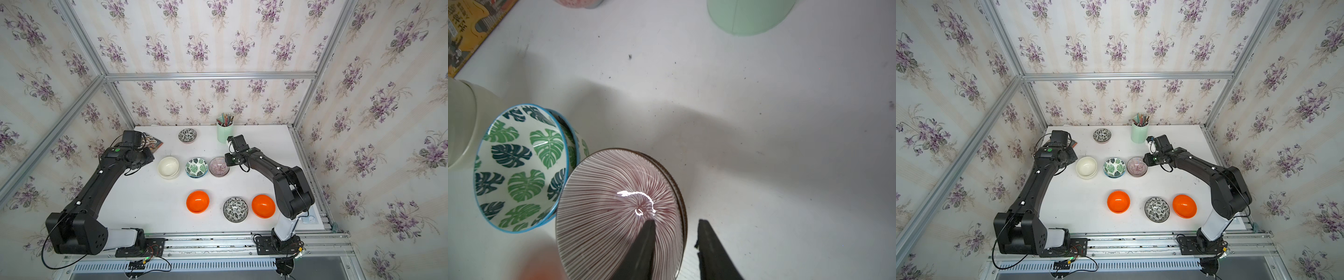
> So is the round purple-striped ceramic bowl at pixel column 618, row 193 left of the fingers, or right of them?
I'd say left.
